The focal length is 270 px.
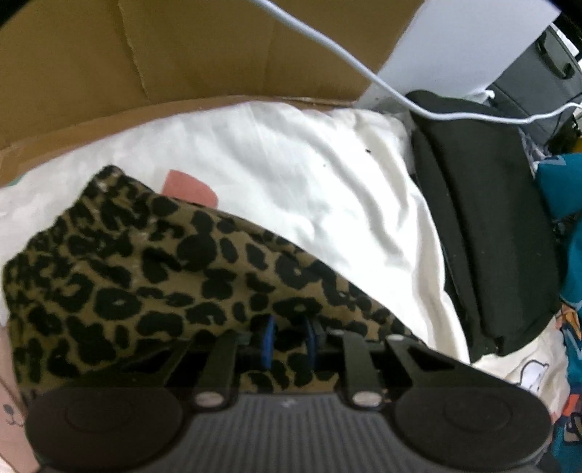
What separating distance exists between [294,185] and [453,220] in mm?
141

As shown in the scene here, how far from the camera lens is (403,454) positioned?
0.036 m

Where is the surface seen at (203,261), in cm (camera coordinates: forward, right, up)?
(13.7, -4.6, -0.7)

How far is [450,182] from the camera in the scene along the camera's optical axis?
0.203m

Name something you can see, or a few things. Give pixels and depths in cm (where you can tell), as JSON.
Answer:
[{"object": "teal garment", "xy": [567, 189]}, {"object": "white bedsheet", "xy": [309, 174], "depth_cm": 19.4}, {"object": "leopard-print garment", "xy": [146, 276]}, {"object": "folded black garment", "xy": [484, 225], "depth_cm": 19.2}, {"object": "white cable", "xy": [363, 72]}, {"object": "brown cardboard sheet", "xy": [200, 51], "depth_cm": 16.8}]

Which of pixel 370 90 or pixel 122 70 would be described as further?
pixel 370 90

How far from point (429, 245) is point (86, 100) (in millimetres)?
348

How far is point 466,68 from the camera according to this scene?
20.9 cm

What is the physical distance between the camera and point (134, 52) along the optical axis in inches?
5.81

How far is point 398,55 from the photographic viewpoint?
19.6 cm

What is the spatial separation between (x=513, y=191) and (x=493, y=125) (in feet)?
0.286

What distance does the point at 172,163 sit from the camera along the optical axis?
0.600 ft

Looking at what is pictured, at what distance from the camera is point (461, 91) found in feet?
0.815

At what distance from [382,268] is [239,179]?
126 mm

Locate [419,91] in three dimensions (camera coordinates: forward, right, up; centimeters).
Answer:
(23.3, 14.4, 17.3)

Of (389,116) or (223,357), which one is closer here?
(223,357)

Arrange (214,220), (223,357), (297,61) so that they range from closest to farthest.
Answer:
(223,357), (214,220), (297,61)

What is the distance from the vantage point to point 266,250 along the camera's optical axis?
148 millimetres
